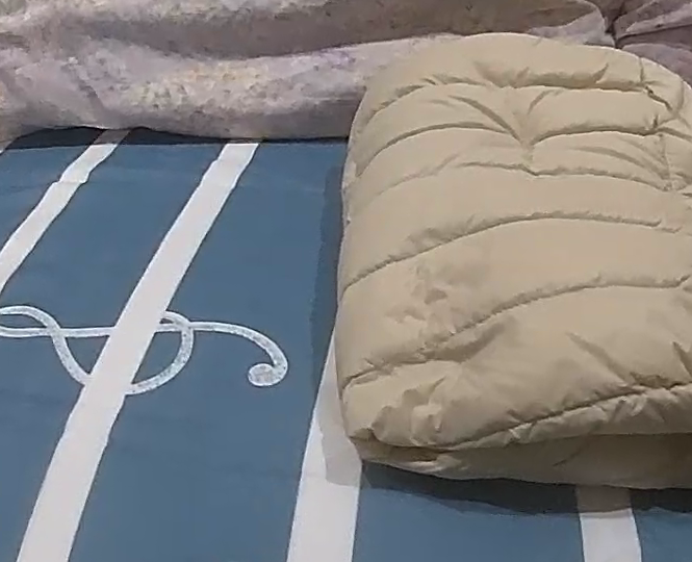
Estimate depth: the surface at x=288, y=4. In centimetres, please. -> 48.0
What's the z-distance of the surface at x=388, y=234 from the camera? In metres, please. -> 0.315
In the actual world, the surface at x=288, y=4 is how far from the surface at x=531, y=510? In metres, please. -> 0.411
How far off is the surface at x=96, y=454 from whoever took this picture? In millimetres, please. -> 299
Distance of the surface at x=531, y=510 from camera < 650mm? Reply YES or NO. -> YES.
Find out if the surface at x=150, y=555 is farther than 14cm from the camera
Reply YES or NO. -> YES.
